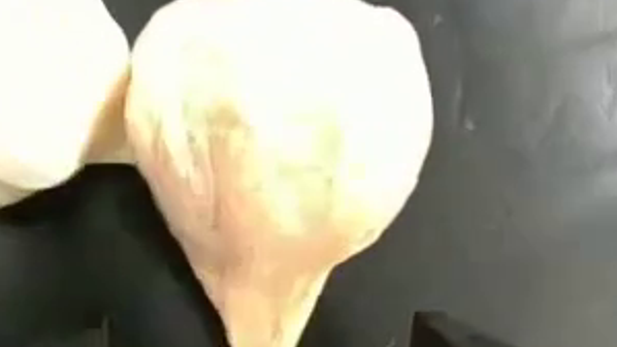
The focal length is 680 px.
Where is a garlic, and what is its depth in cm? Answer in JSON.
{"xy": [279, 102], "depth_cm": 8.3}
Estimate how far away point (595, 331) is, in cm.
13.6
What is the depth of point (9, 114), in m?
0.085
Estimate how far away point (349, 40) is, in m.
0.086
